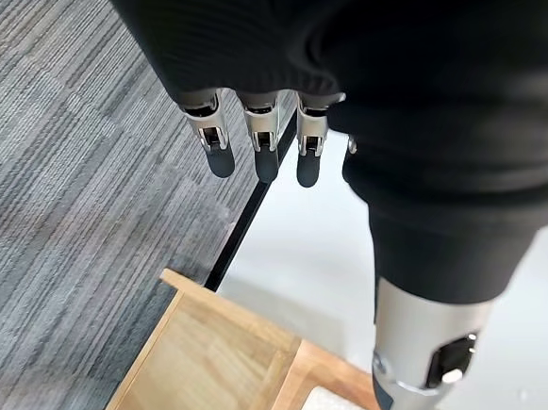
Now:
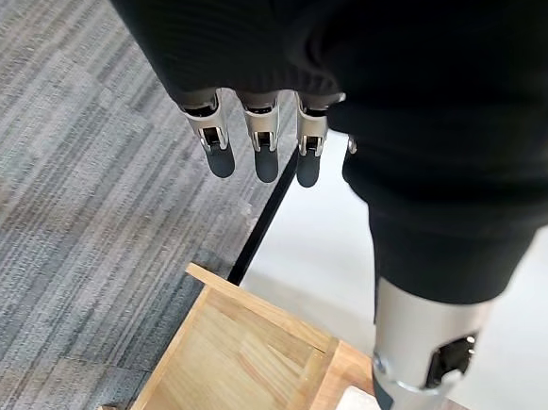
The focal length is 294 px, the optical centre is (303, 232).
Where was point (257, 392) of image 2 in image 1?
[221, 397]
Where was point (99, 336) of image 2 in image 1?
[67, 345]
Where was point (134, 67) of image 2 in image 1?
[103, 73]
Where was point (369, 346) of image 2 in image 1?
[340, 347]
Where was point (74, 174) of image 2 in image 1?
[41, 180]
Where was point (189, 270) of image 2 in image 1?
[163, 276]
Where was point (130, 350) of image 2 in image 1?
[101, 359]
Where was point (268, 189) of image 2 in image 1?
[246, 193]
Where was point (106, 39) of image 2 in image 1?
[74, 45]
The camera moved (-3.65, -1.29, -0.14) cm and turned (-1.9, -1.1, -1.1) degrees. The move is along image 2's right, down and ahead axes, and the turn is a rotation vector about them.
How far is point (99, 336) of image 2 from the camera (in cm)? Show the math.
Match in image 1: (67, 345)
Lens distortion: small
With the camera's turn undone = (67, 345) rotated by (1.9, 1.1, 1.1) degrees = (77, 328)
Shift in x = 77 - 99 = -22 px
Pixels from centre = 77 - 303 = -226 px
Depth = (focal length × move right - pixels from centre × move ahead) / shift = (294 × (-3.65) - (-226) × (-0.14)) / (-22) = (-1073.1 - 31.64) / (-22) = -1104.74 / (-22) = 50.2 cm
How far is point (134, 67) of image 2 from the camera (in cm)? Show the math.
Match in image 1: (103, 73)
Lens distortion: small
With the camera's turn undone = (103, 73) rotated by (1.9, 1.1, 1.1) degrees = (111, 58)
Shift in x = 111 - 134 = -23 px
Pixels from centre = 111 - 303 = -192 px
Depth = (focal length × move right - pixels from centre × move ahead) / shift = (294 × (-3.65) - (-192) × (-0.14)) / (-23) = (-1073.1 - 26.88) / (-23) = -1099.98 / (-23) = 47.8 cm
